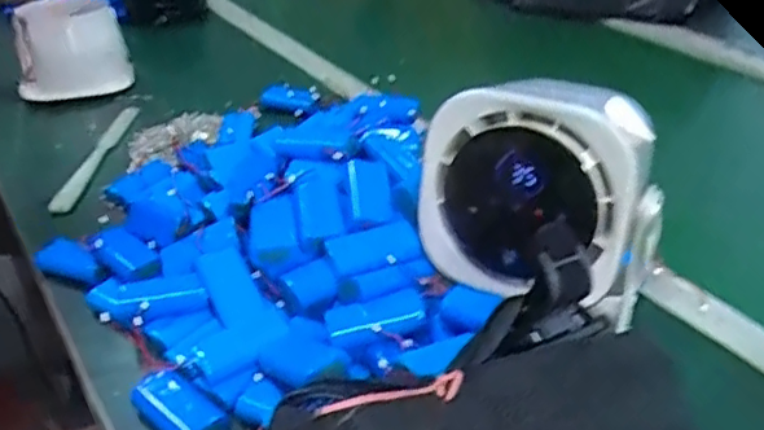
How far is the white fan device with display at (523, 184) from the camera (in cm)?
50.2
